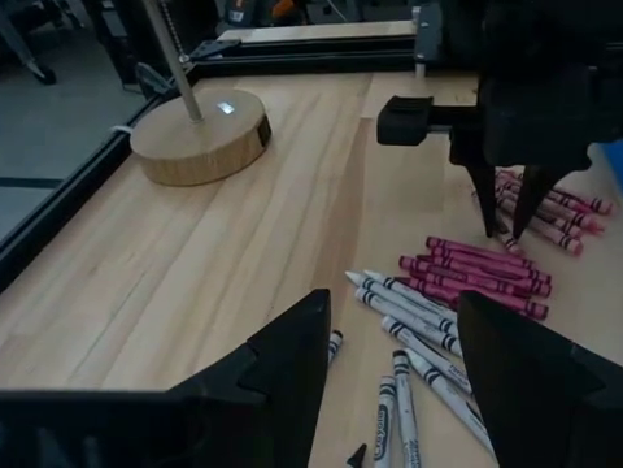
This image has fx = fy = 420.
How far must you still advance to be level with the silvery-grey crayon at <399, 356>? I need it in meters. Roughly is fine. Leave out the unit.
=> 0.12
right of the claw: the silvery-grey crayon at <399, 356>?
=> Yes.
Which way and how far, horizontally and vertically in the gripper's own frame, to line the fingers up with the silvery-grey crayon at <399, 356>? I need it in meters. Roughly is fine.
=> 0.01 right, 0.10 down
